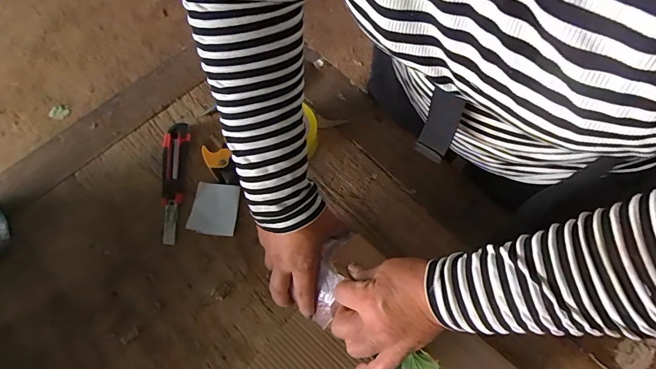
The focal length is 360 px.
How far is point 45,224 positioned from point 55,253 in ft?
0.180

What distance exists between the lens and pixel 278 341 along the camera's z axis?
19.25 inches

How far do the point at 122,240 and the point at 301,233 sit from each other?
0.321 meters

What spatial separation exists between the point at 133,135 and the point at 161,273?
9.46 inches

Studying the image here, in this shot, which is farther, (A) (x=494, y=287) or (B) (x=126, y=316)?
(B) (x=126, y=316)

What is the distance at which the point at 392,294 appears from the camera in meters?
0.327

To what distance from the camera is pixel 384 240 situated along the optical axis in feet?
1.804

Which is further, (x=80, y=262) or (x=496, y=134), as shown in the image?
(x=80, y=262)

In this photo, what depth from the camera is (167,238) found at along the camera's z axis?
1.759ft

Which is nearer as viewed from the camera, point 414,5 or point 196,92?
point 414,5

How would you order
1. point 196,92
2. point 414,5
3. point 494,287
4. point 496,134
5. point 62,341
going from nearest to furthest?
point 414,5 → point 494,287 → point 496,134 → point 62,341 → point 196,92

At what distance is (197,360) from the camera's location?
482 mm

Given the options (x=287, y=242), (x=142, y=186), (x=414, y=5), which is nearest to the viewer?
(x=414, y=5)

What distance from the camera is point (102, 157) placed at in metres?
0.587

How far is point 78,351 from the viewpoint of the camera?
477mm

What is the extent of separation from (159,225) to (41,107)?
1.244 meters

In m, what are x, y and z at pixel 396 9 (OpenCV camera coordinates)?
(0.039, -0.100, 0.207)

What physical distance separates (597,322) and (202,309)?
45.1cm

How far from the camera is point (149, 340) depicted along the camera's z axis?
489 mm

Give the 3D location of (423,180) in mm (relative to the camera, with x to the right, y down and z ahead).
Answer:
(154, -6, 582)

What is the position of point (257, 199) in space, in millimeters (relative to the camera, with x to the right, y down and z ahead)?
(-71, 15, 362)

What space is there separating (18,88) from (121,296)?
1.328 metres

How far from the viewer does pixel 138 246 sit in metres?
0.538
